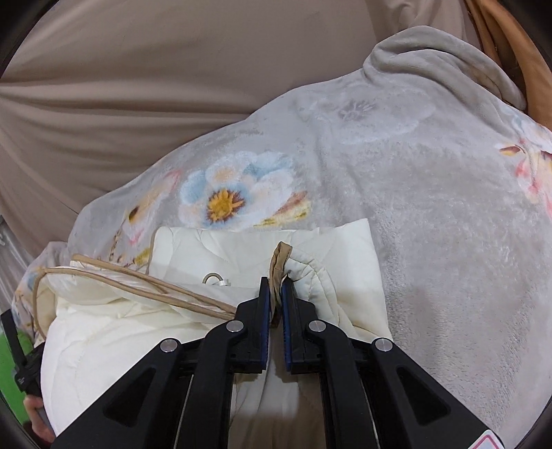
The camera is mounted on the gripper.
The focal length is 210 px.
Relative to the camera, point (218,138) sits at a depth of 37.2cm.
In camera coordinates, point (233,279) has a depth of 15.8cm.
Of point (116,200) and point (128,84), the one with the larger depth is point (116,200).
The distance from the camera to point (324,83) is 34.9cm.
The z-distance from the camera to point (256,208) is 23.5cm.
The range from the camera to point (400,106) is 22.6cm.
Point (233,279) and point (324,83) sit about 41.1cm from each other.
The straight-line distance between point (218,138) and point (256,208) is 22.5cm.
